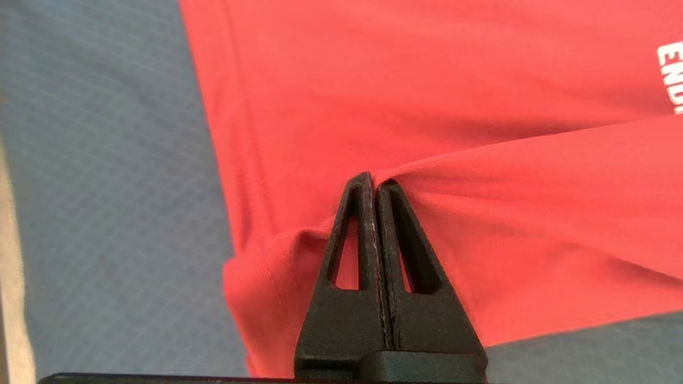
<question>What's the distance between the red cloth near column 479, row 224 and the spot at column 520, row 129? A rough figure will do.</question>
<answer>Roughly 5 cm in a straight line.</answer>
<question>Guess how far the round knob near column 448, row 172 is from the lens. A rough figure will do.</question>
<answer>I can't find the round knob in this picture.</answer>
